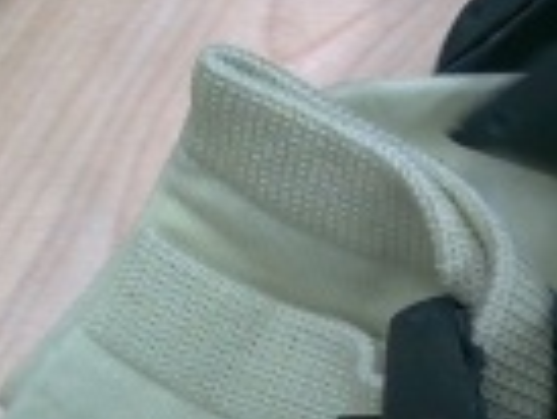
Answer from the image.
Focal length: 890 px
Input: Camera-to-pale green knitted sock at (229, 364) range?
Options: 111 mm | 19 mm | 35 mm | 62 mm
Output: 111 mm
Input: Please tell me the depth of the surface at (14, 237) as seen from the camera.
Options: 286 mm | 162 mm
Output: 162 mm
Input: Camera distance of the surface at (103, 412)?
Options: 442 mm | 838 mm | 233 mm | 123 mm
Output: 123 mm
